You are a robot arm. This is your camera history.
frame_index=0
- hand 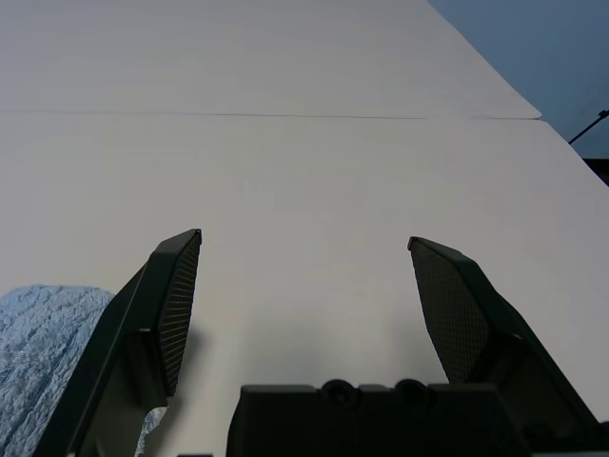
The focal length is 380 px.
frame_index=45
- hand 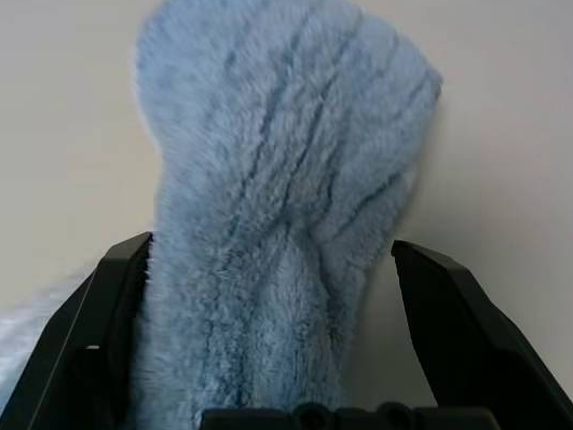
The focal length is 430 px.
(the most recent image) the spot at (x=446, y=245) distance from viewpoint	15 centimeters
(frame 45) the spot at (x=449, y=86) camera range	16 centimeters
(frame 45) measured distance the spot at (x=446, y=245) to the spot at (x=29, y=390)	13 centimeters
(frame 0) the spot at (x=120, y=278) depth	20 centimeters
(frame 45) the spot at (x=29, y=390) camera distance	7 centimeters
